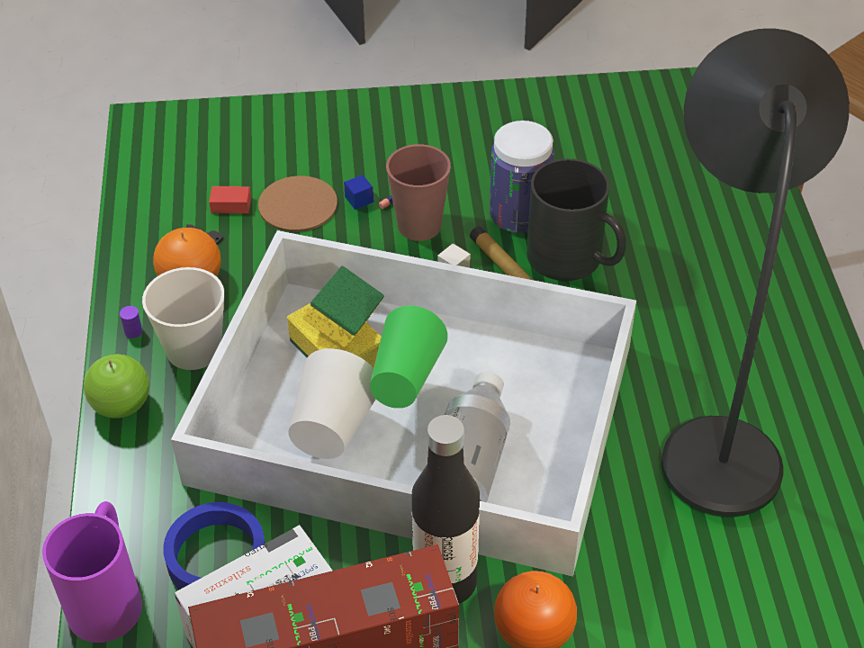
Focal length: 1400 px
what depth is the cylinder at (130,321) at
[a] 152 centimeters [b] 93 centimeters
[a] 152 centimeters
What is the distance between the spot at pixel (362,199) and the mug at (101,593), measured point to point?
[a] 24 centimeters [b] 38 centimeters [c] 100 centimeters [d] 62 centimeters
[d] 62 centimeters
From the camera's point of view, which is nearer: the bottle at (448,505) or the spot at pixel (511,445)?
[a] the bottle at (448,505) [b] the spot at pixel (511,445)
[a] the bottle at (448,505)
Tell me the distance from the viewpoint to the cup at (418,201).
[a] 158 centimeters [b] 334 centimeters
[a] 158 centimeters
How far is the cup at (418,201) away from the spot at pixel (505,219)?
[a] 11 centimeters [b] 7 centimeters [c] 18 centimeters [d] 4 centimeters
[a] 11 centimeters
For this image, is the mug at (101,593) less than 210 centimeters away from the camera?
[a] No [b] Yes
[b] Yes
